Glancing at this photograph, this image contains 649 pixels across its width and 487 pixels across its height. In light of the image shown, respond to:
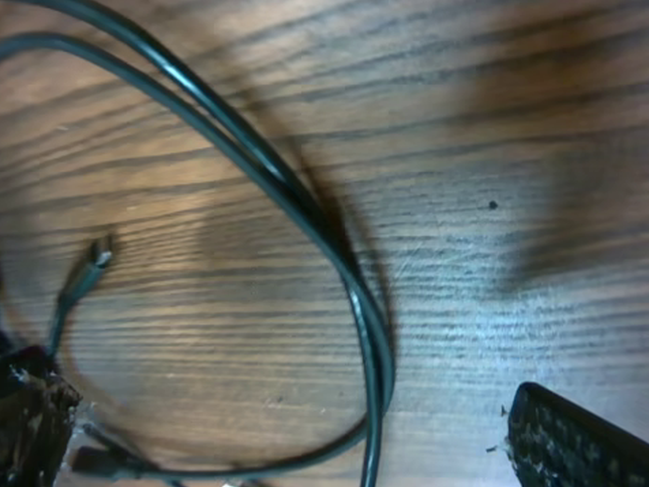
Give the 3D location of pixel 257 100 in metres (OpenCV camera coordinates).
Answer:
(-0.017, -0.036, 0.109)

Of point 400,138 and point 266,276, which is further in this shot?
point 266,276

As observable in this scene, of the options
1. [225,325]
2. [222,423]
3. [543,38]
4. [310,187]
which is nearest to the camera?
[543,38]

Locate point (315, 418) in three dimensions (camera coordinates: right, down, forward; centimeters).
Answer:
(-0.3, 6.3, 15.9)

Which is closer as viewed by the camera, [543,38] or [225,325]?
[543,38]

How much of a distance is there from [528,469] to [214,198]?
100 mm

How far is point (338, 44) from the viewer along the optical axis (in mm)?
98

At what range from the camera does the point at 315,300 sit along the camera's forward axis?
0.134m

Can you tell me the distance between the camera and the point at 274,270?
133 millimetres

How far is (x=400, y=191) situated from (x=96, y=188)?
0.096 meters

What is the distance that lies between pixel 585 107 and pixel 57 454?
4.94 inches

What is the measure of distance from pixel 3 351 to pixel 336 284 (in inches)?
5.13

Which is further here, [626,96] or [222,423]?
[222,423]

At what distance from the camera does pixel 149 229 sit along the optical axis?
0.457ft

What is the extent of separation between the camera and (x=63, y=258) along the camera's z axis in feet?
0.518

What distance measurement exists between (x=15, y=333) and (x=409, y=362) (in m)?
0.175

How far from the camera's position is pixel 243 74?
0.107m

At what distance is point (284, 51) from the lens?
0.335 feet

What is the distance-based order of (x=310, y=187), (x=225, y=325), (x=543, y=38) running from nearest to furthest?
(x=543, y=38), (x=310, y=187), (x=225, y=325)

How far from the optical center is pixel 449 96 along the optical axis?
0.097 meters

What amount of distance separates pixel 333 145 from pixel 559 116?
0.161 ft

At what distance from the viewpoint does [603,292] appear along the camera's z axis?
0.356 feet

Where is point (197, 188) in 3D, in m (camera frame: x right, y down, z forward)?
(-0.037, -0.016, 0.127)
